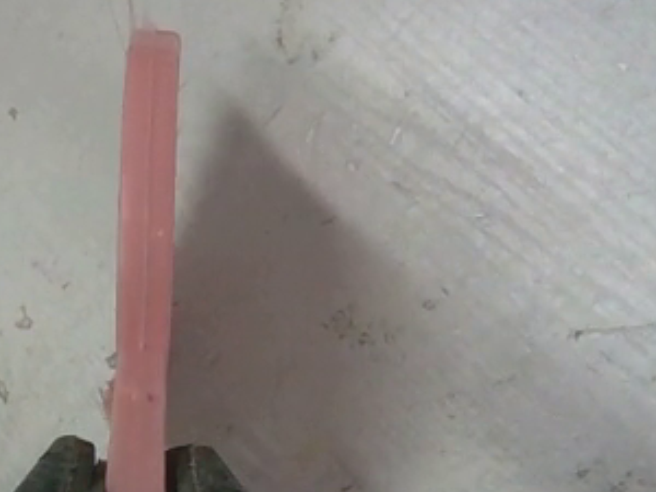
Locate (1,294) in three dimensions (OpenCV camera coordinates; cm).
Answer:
(-10.8, 1.5, 30.2)

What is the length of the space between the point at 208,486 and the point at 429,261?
14.9 cm

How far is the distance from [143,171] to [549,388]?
12.5 centimetres

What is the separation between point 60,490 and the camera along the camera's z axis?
0.362 feet

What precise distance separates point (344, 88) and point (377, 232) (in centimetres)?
4.2

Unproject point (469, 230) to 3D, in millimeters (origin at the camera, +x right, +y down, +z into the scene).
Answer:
(35, -3, 254)

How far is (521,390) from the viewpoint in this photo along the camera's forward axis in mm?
242

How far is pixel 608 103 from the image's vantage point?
0.249 meters

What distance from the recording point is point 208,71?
28.9cm

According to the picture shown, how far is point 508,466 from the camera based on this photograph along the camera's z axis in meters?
0.240

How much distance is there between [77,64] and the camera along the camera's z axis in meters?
0.307

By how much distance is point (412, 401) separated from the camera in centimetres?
25.1

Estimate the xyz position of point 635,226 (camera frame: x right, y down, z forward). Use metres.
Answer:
(0.071, -0.004, 0.241)

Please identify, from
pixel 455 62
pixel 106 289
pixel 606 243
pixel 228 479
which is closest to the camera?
pixel 228 479

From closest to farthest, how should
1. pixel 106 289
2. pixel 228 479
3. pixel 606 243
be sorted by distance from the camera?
pixel 228 479 → pixel 606 243 → pixel 106 289

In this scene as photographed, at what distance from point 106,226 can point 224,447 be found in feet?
0.261

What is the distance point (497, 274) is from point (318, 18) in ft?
0.294

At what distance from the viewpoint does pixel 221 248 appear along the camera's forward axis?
0.277 metres

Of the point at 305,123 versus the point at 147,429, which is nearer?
the point at 147,429

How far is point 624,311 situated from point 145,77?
0.422 ft

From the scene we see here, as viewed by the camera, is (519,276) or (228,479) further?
(519,276)

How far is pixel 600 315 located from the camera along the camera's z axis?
24.0cm

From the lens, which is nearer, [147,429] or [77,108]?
[147,429]
